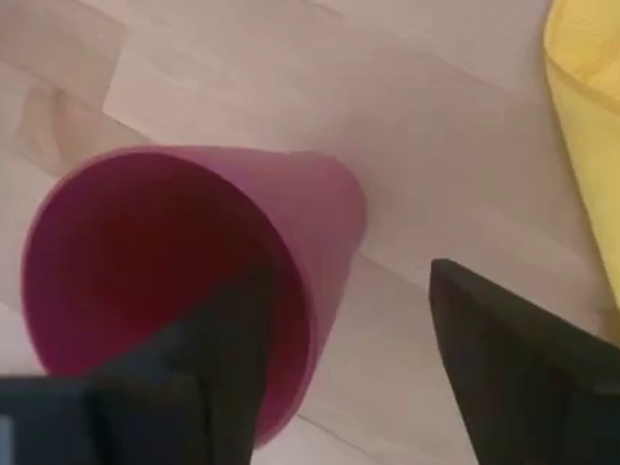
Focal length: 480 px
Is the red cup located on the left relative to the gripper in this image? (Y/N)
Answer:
Y
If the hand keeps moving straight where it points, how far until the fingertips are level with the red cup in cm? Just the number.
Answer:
4.3
